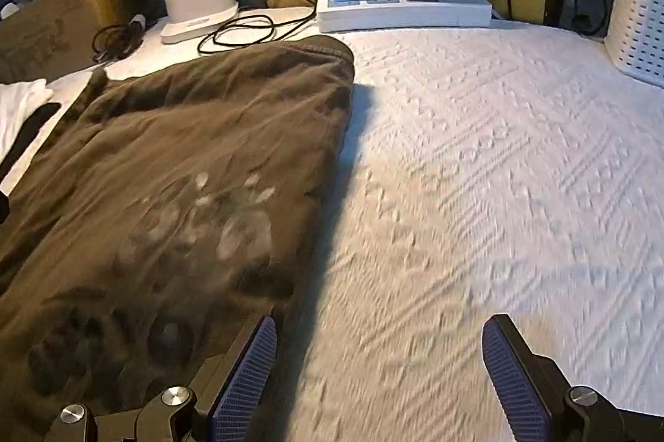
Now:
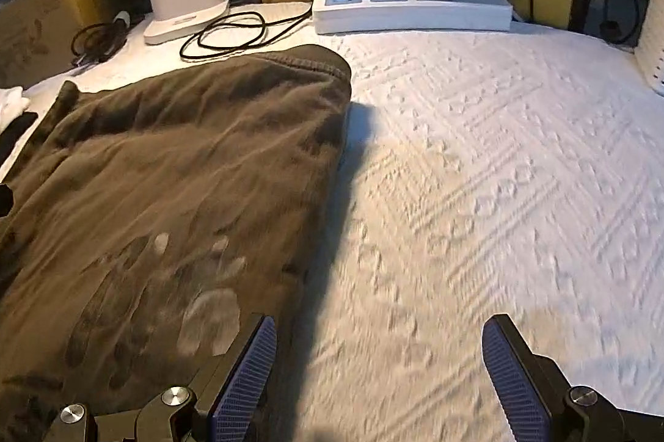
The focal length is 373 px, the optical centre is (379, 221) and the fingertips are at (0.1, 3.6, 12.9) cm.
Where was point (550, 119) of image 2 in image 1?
[524, 93]
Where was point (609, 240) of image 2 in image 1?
[575, 180]
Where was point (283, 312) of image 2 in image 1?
[304, 233]
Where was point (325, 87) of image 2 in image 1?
[334, 66]
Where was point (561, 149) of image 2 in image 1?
[533, 114]
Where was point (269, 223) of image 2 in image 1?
[293, 162]
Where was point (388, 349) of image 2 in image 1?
[392, 257]
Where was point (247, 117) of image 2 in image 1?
[269, 91]
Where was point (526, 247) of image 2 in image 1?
[503, 183]
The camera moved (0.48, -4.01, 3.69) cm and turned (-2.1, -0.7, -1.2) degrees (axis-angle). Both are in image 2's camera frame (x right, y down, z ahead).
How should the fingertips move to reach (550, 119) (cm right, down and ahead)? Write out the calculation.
Match in image 1: (524, 93)
Lens distortion: too large to triangulate
Depth ≈ 22.4 cm
Right of the camera ≈ 11.4 cm
Down from the camera ≈ -6.8 cm
From the fingertips = (right, down, depth) − fingertips = (11.4, -6.8, 22.4) − (0.1, 3.6, 12.9) = (11.3, -10.4, 9.5) cm
Between the fingers? no
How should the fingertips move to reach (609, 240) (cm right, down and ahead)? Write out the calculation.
Match in image 1: (575, 180)
Lens distortion: too large to triangulate
Depth ≈ 16.6 cm
Right of the camera ≈ 11.9 cm
Down from the camera ≈ 1.0 cm
From the fingertips = (right, down, depth) − fingertips = (11.9, 1.0, 16.6) − (0.1, 3.6, 12.9) = (11.8, -2.6, 3.7) cm
Between the fingers? no
